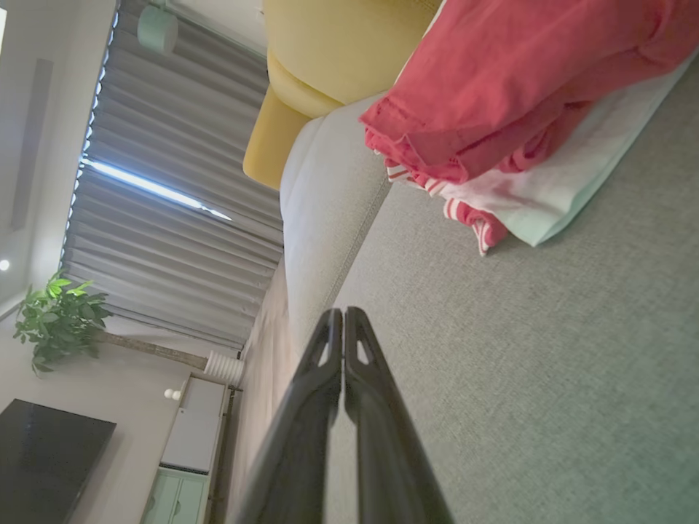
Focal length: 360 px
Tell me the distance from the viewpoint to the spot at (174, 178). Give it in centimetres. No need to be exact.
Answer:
~347 centimetres
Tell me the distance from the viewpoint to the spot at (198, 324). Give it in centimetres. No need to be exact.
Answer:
~395 centimetres
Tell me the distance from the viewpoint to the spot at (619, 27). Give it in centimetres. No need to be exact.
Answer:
~13 centimetres
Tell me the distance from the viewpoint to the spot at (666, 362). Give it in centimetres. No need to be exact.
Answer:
~12 centimetres
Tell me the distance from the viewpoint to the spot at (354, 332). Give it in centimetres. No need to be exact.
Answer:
~9 centimetres
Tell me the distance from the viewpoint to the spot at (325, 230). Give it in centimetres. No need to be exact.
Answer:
~69 centimetres
